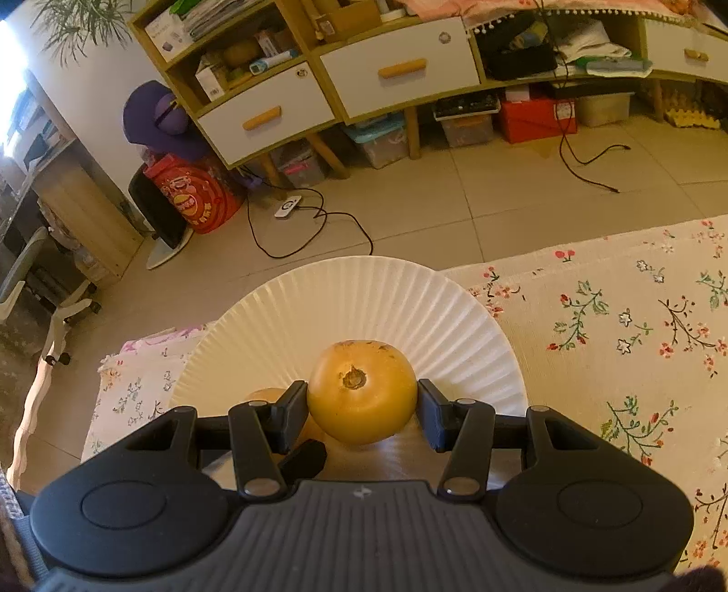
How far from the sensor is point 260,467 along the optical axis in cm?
6.4

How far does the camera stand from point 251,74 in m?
0.73

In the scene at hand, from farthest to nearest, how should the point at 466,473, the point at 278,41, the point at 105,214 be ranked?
the point at 105,214
the point at 278,41
the point at 466,473

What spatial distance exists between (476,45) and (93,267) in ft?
5.89

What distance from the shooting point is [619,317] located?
15.6cm

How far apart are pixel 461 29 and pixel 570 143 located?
0.43 meters

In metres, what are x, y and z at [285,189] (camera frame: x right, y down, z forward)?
(-0.248, -0.395, 1.046)

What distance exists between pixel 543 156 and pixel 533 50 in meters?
0.29

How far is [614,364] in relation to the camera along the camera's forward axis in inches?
5.66

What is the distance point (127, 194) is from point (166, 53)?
0.91 metres

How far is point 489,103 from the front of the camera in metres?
0.73

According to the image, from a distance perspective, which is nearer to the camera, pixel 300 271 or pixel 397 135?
pixel 300 271

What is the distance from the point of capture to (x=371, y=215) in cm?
83.4

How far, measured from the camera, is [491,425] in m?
0.08

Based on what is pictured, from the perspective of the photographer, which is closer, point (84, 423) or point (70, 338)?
point (84, 423)

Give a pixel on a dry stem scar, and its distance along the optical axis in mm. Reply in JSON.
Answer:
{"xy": [354, 378], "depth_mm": 126}

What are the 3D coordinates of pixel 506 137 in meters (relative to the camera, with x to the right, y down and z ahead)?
(0.414, -0.491, 0.812)

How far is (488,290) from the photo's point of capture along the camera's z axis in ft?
0.67
